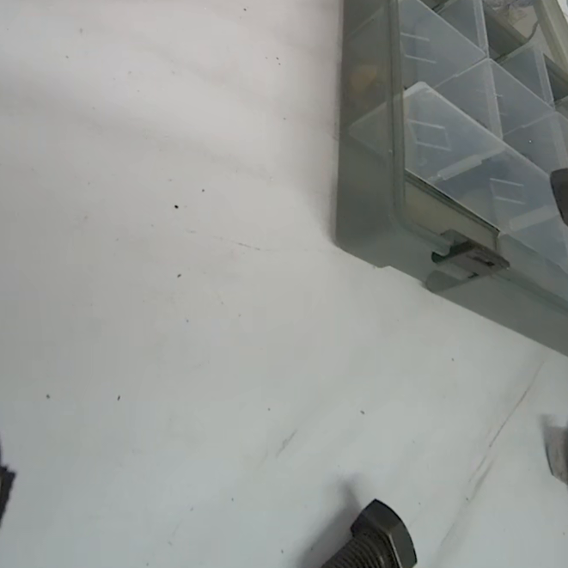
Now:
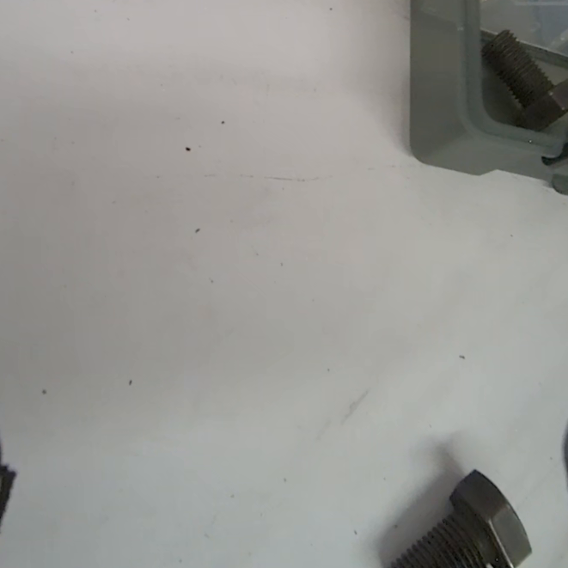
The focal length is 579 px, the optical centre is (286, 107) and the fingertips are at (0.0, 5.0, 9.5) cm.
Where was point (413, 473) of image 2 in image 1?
[326, 504]
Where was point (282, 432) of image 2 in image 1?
[232, 458]
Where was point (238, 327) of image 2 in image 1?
[204, 363]
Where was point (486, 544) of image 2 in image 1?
[385, 556]
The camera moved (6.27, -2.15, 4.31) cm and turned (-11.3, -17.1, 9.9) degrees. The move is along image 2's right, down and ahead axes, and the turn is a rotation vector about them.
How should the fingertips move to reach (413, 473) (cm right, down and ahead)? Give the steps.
Same point in image 1: (326, 504)
Lens distortion: small
Corrected for the turn = (326, 504) rotated by (11.3, 17.1, -9.9) degrees = (553, 352)
Shift in x = 553 − 413 = 140 px
Pixels from centre = 553 − 286 = 267 px
Depth = (focal length × move right − pixels from centre × move ahead) ÷ shift = (579 × 6.27 − 267 × 4.31) ÷ 140 = (3630.33 − 1150.77) ÷ 140 = 2479.56 ÷ 140 = 17.7 cm
Right of the camera ≈ 3.9 cm
Down from the camera ≈ 10.5 cm
From the fingertips = (right, down, depth) − fingertips = (3.9, 10.5, 17.7) − (0.0, 5.0, 9.5) = (3.9, 5.5, 8.2) cm
Between the fingers? no
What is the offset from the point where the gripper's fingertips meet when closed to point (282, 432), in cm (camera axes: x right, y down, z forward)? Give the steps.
Same point in image 1: (232, 458)
Lens distortion: small
Corrected for the turn = (232, 458) rotated by (11.3, 17.1, -9.9) degrees = (452, 314)
Shift in x = 452 − 282 = 170 px
Pixels from centre = 452 − 286 = 166 px
Depth = (focal length × move right − pixels from centre × move ahead) ÷ shift = (579 × 6.27 − 166 × 4.31) ÷ 170 = (3630.33 − 715.46) ÷ 170 = 2914.87 ÷ 170 = 17.1 cm
Right of the camera ≈ -0.1 cm
Down from the camera ≈ 9.0 cm
From the fingertips = (right, down, depth) − fingertips = (-0.1, 9.0, 17.1) − (0.0, 5.0, 9.5) = (-0.1, 4.0, 7.6) cm
Between the fingers? no
